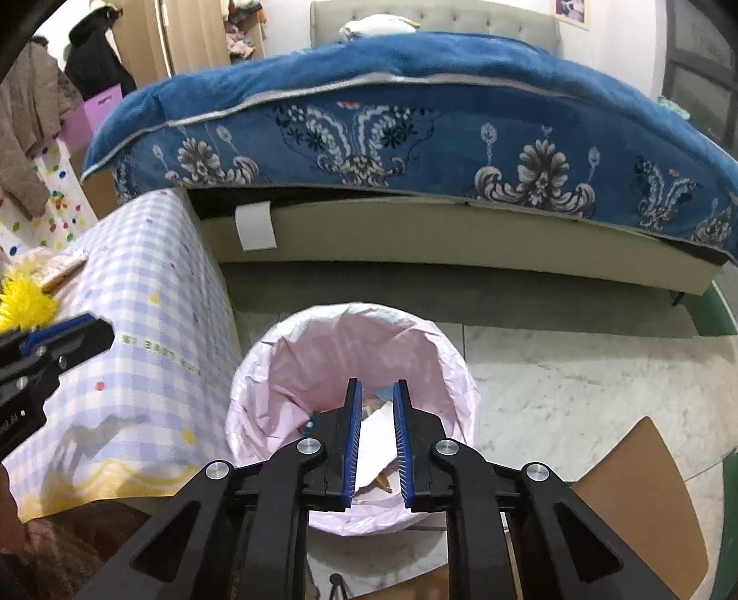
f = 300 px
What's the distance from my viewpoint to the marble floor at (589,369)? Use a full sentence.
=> In this image, the depth of the marble floor at (589,369) is roughly 55.5 cm.
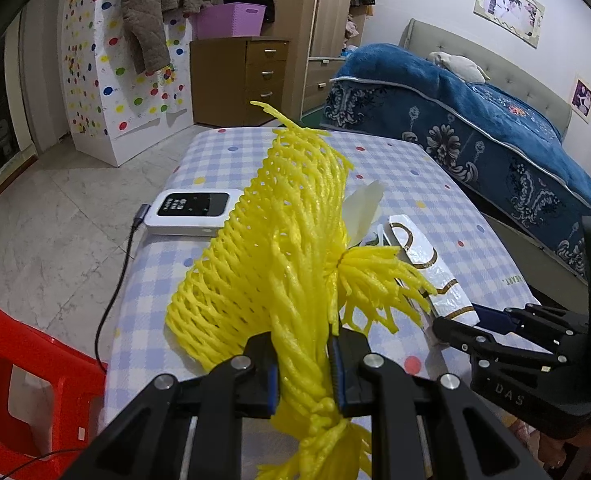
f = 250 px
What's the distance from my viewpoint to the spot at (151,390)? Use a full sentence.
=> In this image, the depth of the spot at (151,390) is roughly 5.7 cm.
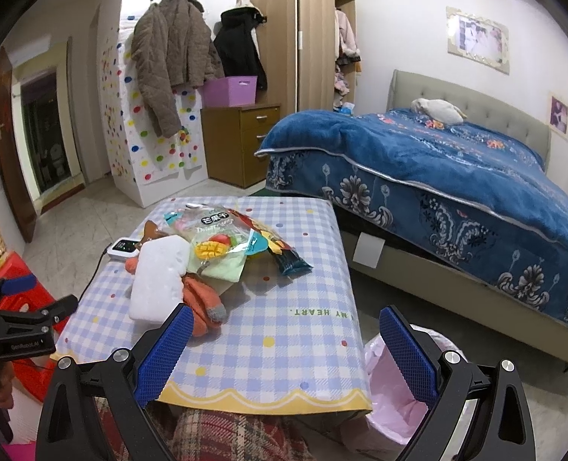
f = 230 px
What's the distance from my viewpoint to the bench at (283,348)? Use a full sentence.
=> In this image, the depth of the bench at (283,348) is roughly 25.4 cm.
